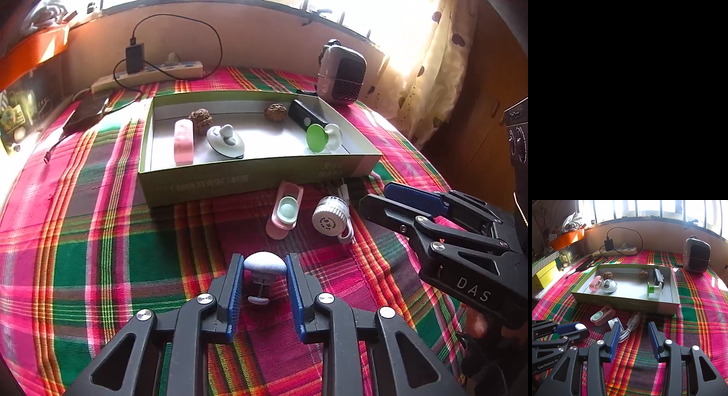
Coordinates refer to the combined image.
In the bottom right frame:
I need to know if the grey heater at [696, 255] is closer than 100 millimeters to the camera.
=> No.
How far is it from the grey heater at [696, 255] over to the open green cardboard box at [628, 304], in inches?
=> Around 11.6 inches.
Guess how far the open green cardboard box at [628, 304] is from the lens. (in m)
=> Around 0.174 meters.
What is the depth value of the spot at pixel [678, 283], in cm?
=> Around 24.4 centimeters.
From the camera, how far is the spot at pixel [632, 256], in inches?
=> Around 16.7 inches.
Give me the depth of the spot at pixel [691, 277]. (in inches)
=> Around 10.5 inches.
